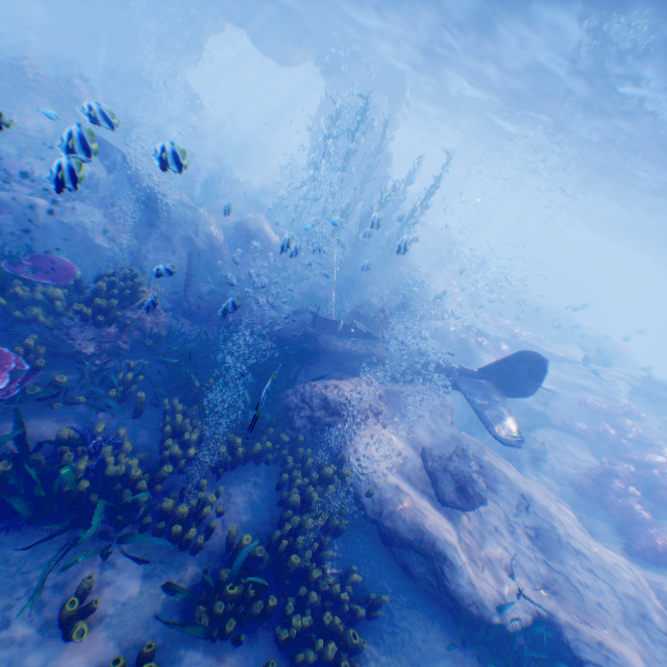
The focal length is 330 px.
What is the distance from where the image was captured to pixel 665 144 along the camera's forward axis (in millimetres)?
15852

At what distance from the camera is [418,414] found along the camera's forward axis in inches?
388

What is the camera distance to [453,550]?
236 inches

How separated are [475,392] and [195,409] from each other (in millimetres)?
7375

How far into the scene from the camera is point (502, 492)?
8461mm

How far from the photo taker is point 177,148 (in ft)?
16.3

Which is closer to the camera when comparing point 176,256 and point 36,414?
point 36,414

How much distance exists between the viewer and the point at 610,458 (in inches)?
584

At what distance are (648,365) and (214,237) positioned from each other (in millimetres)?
33116

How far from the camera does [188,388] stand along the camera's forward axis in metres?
7.06

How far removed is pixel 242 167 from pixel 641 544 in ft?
134

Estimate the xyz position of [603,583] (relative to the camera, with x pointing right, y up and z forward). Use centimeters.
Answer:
(595, -549, 734)

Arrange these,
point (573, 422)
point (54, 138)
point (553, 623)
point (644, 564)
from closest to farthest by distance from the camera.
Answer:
point (553, 623) < point (644, 564) < point (54, 138) < point (573, 422)

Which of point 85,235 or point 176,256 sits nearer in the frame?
point 85,235

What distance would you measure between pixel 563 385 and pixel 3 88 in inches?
1198

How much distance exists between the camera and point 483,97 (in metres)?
22.0

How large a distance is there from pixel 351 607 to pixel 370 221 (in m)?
9.45

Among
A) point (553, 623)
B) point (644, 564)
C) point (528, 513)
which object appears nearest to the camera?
point (553, 623)

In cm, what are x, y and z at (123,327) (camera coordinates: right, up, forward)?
(-423, 12, 672)

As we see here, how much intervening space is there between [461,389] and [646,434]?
1433 centimetres

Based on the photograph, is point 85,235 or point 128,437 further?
point 85,235

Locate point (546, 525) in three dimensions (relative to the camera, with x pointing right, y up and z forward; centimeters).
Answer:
(516, -466, 808)

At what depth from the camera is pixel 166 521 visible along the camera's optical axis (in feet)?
17.0
